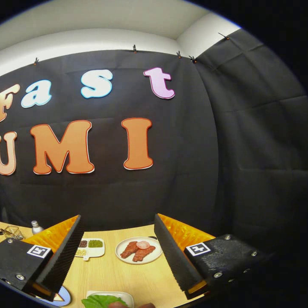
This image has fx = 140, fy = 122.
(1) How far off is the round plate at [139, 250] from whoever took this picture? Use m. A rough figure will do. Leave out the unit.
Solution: 0.46
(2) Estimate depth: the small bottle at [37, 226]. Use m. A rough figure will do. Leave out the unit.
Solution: 0.34
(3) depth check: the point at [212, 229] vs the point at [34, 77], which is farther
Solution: point at [212, 229]
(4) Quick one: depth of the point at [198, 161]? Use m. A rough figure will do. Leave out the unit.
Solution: 0.85
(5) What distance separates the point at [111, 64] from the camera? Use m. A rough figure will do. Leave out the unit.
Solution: 0.72
